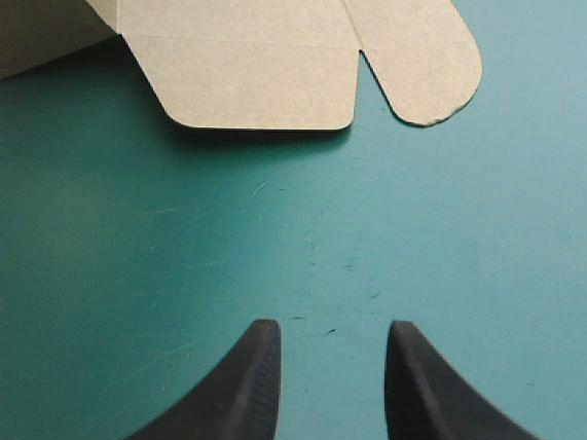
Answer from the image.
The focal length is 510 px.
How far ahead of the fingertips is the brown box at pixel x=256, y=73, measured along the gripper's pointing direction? 11.1 in
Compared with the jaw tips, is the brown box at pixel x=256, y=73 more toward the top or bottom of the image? top
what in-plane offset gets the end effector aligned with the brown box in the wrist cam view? left 2.1 in / up 1.7 in
